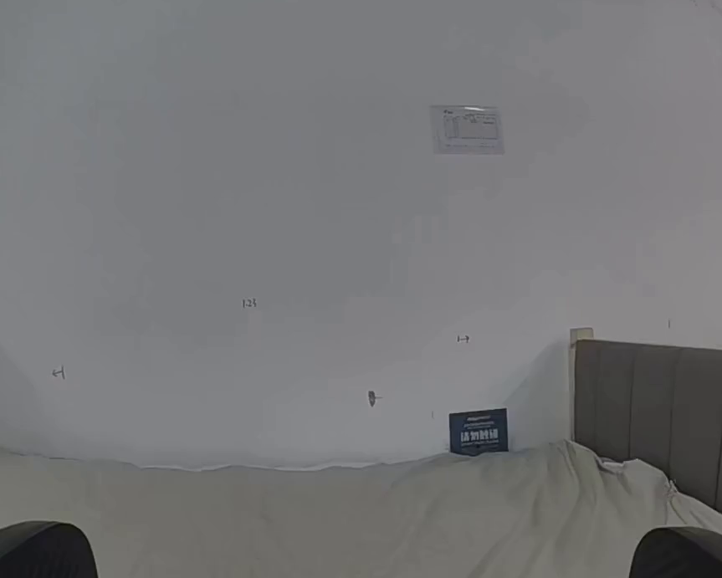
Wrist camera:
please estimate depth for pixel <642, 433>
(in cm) ~86.8 centimeters
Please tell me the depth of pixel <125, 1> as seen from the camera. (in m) ~1.372 meters
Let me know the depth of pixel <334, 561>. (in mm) ~679 millimeters
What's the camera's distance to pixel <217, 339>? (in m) ~1.309 meters
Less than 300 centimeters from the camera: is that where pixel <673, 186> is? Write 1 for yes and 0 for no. 1
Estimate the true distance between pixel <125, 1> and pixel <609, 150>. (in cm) ~177.2 centimeters
